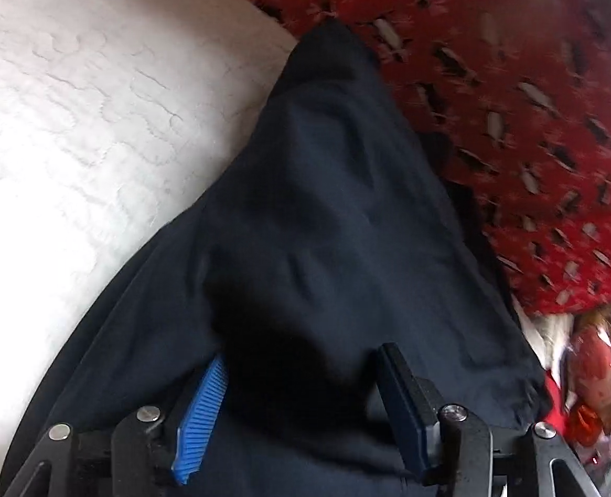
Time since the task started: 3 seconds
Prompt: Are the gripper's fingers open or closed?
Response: Open

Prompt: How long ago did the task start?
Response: The task started 3 seconds ago.

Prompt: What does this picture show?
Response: A gripper with two blue-padded fingers is over a dark piece of cloth lying on a white quilted surface, next to red patterned fabric.

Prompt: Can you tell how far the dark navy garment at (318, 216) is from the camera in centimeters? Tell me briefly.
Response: It's about 12.4cm away.

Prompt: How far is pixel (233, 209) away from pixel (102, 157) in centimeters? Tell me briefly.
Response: Just about 7.0cm.

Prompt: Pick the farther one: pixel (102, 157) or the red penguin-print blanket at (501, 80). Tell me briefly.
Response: I think the red penguin-print blanket at (501, 80).

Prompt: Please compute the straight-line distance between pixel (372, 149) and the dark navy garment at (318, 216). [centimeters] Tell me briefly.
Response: About 6.0cm.

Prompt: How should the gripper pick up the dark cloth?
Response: Pinch a raised fold of the cloth between the fingers and lift it gently.

